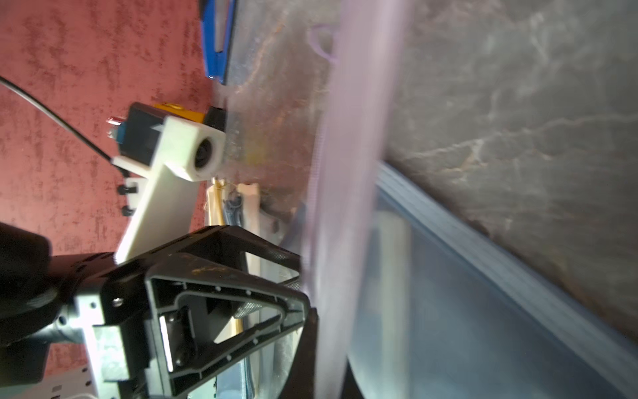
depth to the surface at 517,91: 9 centimetres
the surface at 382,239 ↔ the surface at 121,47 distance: 66 centimetres
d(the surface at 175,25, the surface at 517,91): 69 centimetres
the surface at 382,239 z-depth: 14 centimetres
